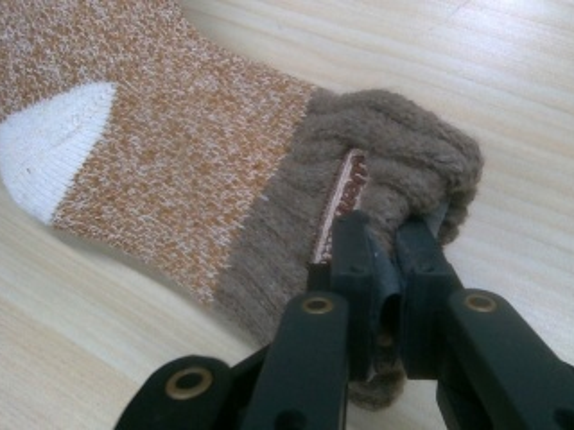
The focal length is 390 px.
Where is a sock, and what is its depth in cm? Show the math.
Location: (182, 156)
Endpoints: (148, 264), (234, 56)
Size in pixels = sqrt((234 - 148)**2 + (264 - 56)**2) = 225 px
True size ~ 9.9 cm
Distance from the camera = focal length * true size / size in pixels = 390 * 9.9 / 225 = 17.2 cm
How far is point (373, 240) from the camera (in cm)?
9.5
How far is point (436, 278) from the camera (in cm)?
7.7
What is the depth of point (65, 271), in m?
0.176
